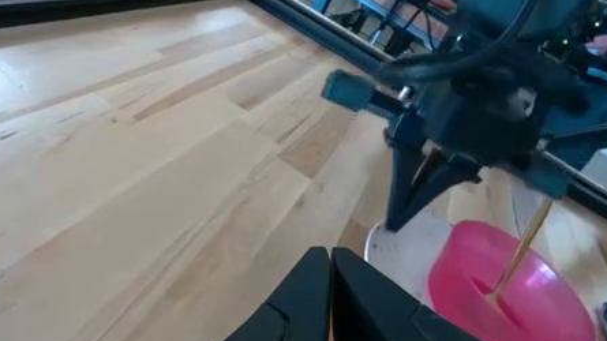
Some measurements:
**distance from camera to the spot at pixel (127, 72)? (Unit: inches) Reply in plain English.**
Measured from the camera, the spot at pixel (127, 72) is 15.7 in away.

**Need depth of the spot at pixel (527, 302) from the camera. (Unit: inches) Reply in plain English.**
The distance between the lens and the spot at pixel (527, 302) is 13.5 in.

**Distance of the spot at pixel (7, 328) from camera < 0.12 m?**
No.

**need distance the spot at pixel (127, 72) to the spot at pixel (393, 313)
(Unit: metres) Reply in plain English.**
The real-world distance between the spot at pixel (127, 72) and the spot at pixel (393, 313) is approximately 0.386 m.

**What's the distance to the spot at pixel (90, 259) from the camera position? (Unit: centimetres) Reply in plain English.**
The range from the camera to the spot at pixel (90, 259) is 23.3 cm.

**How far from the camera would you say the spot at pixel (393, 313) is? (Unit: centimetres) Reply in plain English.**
The spot at pixel (393, 313) is at a depth of 7.0 cm.

